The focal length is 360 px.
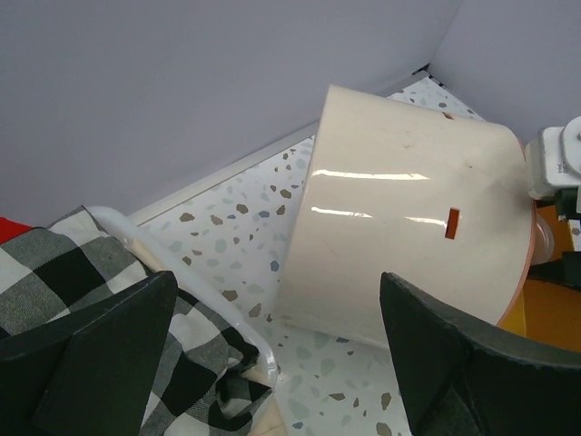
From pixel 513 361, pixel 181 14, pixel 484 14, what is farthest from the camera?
pixel 484 14

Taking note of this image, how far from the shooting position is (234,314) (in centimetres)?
32.2

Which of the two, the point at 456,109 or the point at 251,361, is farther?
the point at 456,109

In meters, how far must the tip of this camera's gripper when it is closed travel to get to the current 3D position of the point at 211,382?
0.147

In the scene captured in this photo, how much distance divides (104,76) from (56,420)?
341 mm

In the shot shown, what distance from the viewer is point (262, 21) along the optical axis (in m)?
0.408

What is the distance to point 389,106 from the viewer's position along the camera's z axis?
0.981 ft

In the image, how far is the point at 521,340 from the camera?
81mm

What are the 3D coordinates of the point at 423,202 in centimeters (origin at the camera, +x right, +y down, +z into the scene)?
(9.0, -1.3, 25.0)

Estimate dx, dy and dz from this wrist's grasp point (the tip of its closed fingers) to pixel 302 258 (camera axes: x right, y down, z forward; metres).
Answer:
(0.013, 0.003, 0.108)

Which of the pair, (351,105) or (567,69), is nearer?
(351,105)

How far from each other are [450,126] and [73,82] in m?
0.333

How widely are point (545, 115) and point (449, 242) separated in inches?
23.85

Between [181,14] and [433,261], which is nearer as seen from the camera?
[433,261]

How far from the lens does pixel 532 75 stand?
0.658 meters

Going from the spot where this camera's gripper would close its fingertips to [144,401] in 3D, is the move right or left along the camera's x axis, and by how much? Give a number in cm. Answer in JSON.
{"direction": "left", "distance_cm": 4.2}

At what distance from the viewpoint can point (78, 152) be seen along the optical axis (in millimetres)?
376

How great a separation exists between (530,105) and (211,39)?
0.630m

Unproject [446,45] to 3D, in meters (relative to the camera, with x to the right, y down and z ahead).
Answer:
(0.323, -0.377, 0.755)

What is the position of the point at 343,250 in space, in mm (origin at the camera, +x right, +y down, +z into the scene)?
(34, 21, 252)

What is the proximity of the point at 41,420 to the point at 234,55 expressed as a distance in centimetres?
42.3

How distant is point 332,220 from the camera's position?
0.249 meters

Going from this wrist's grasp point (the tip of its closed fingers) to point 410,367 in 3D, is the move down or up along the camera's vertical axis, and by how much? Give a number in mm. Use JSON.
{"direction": "down", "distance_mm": 21}

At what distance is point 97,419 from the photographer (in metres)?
0.089

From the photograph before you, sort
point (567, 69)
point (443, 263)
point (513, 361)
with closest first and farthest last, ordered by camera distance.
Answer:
point (513, 361) → point (443, 263) → point (567, 69)

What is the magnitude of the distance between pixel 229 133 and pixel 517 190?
38.7 cm

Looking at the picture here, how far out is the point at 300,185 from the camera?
54.9cm
